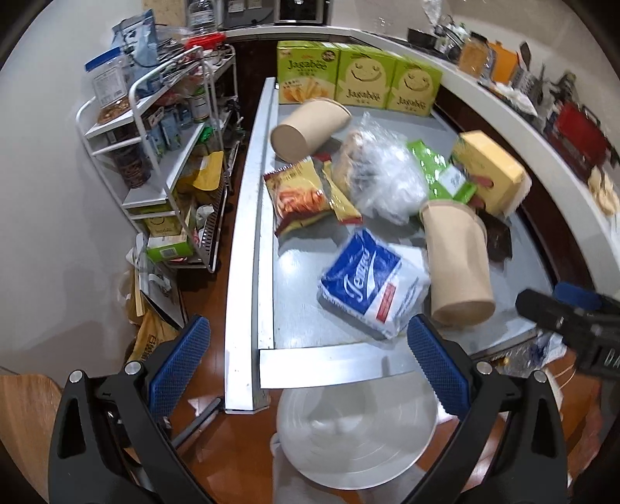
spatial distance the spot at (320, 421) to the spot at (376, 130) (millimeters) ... 488
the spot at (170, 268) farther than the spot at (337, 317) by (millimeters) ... 644
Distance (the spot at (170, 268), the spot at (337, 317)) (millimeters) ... 852
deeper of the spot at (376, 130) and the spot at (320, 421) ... spot at (320, 421)
